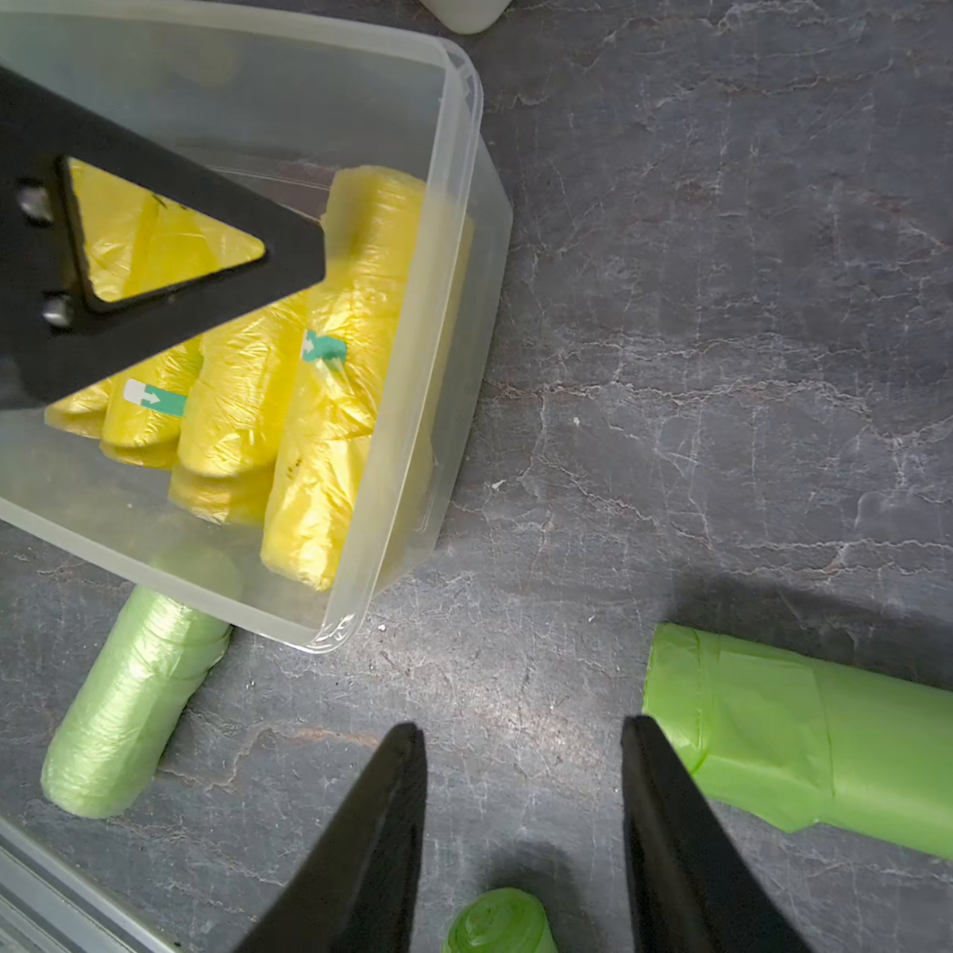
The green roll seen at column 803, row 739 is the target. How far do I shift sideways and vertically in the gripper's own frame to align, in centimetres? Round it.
10 cm right, 7 cm down
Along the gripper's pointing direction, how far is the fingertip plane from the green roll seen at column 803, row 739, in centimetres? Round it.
About 6 cm
